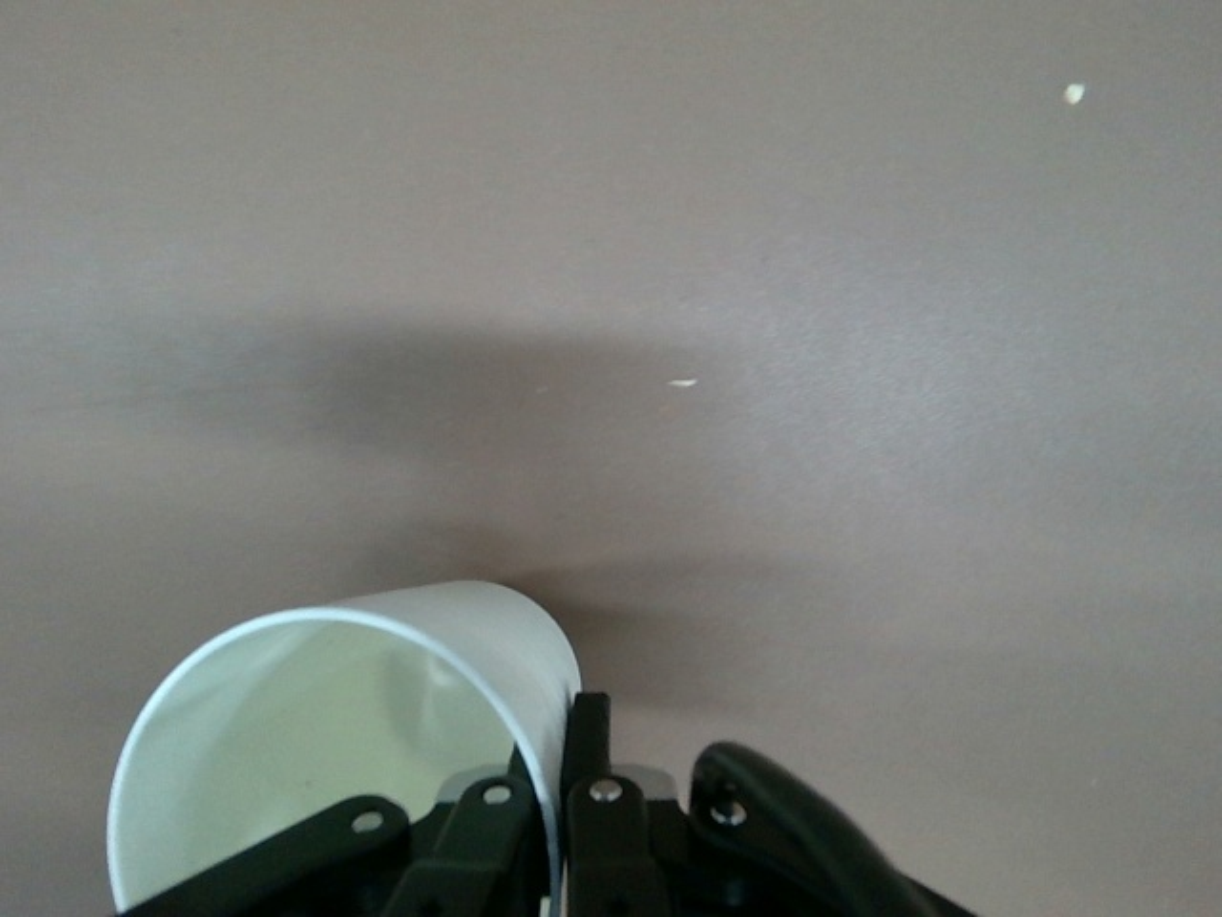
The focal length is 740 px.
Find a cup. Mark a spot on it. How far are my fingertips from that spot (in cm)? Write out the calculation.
Where the fingertips would meet: at (566, 730), depth ≈ 16.4 cm
Cup: at (392, 692), depth ≈ 19.2 cm
Ahead = object depth - fingertip depth = 19.2 - 16.4 = 2.8 cm
Right of the fingertips ≈ -4.8 cm
Down from the fingertips ≈ 0.1 cm
Total distance = sqrt(ahead^2 + right^2 + down^2) = sqrt(2.8^2 + (-4.8)^2 + 0.1^2) = 5.6 cm
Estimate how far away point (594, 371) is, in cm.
20.5
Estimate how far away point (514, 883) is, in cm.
10.0
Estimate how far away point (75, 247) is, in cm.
20.9
